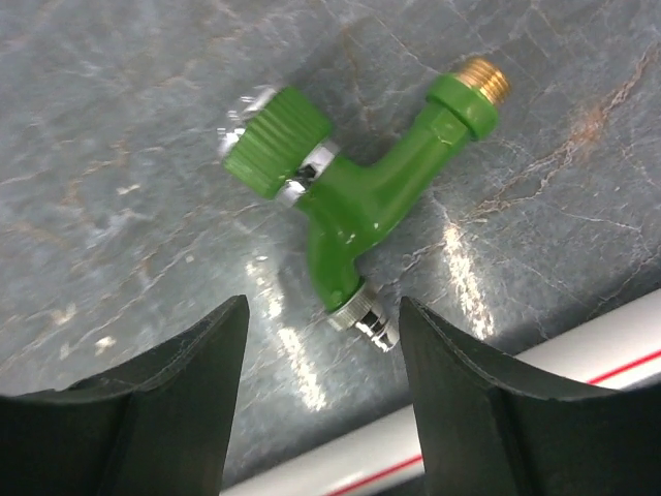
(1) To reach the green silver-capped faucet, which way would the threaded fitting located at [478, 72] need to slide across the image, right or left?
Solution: left
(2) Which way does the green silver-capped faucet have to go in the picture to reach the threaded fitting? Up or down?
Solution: up
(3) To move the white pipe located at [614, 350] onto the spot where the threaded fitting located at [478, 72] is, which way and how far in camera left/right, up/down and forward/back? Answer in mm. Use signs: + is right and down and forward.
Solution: -52, -97, -7
